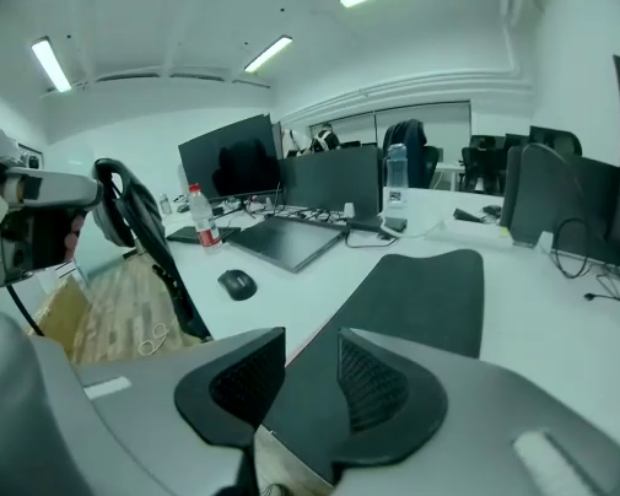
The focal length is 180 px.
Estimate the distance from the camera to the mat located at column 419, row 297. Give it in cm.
Around 28.6 cm.

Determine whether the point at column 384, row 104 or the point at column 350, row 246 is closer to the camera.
The point at column 350, row 246.

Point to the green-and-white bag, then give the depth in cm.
Not in frame.

